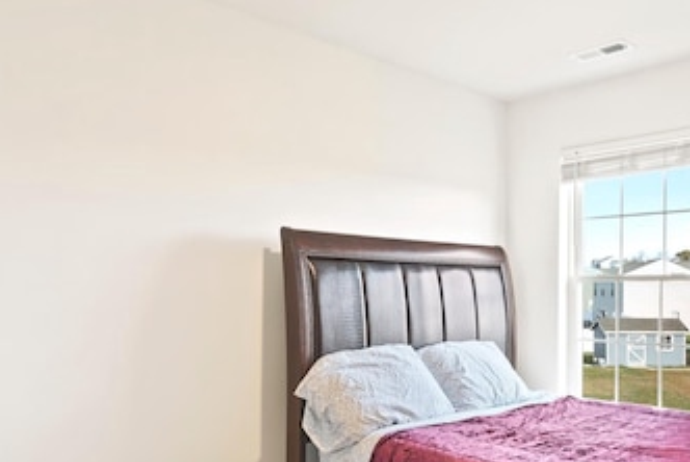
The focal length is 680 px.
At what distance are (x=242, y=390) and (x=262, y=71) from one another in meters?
1.42

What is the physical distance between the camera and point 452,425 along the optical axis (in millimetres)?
2742

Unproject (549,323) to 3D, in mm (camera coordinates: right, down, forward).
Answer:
(1256, 567, 4069)

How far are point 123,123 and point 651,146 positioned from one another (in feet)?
8.81

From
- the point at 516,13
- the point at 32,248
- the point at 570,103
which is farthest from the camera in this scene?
the point at 570,103

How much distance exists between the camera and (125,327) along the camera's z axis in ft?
8.76

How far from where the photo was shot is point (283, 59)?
3256 mm

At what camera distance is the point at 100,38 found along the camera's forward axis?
8.85 feet

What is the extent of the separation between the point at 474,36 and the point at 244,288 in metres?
1.61

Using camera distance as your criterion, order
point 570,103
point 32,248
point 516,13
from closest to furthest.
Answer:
point 32,248 < point 516,13 < point 570,103

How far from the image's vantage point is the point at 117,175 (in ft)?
8.84

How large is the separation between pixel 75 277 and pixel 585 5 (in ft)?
7.61

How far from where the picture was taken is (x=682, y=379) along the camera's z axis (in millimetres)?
3517

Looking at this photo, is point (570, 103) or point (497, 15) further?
point (570, 103)

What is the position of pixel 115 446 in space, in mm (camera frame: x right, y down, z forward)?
(-863, 818, 2613)

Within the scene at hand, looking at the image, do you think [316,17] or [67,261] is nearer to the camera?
[67,261]

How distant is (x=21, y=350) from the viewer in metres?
2.43

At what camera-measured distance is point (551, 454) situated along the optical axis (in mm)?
2319

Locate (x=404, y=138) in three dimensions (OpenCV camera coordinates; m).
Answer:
(0.33, -0.50, 3.78)

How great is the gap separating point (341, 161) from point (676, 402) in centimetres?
222

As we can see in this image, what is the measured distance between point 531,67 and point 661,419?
1938 mm

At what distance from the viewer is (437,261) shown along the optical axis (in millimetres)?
3568

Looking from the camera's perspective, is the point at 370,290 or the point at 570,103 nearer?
the point at 370,290
